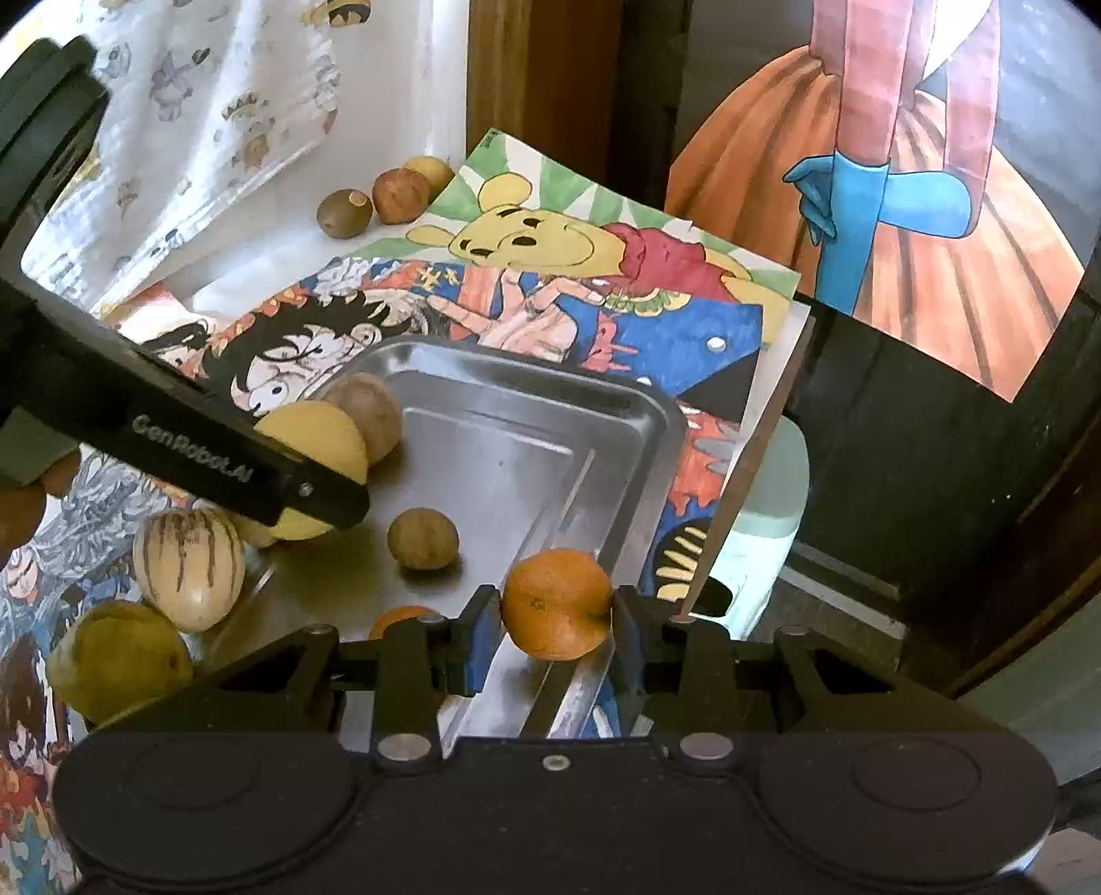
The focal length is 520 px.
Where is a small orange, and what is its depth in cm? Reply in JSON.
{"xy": [556, 604], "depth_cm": 13.2}
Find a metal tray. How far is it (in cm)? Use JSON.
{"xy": [537, 455], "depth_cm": 25.4}
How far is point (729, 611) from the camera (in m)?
0.689
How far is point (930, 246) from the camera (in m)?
0.469
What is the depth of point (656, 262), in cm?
42.5
